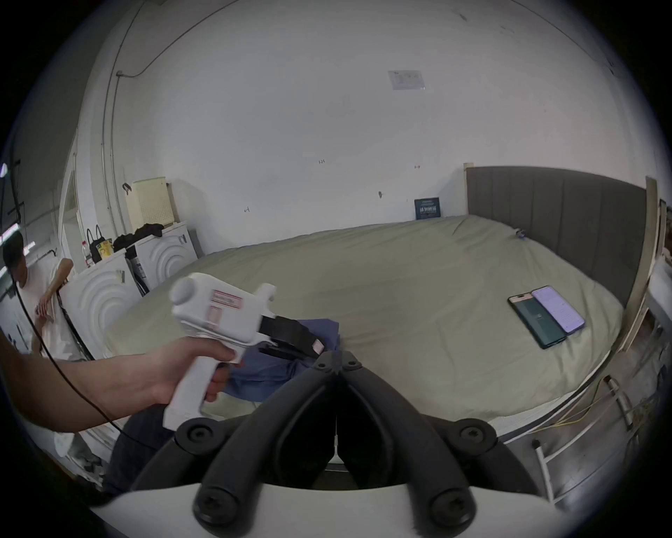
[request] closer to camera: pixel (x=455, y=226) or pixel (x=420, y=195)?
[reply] pixel (x=455, y=226)
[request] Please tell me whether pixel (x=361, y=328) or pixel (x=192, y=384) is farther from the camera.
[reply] pixel (x=361, y=328)
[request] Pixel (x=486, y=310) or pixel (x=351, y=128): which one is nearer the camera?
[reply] pixel (x=486, y=310)
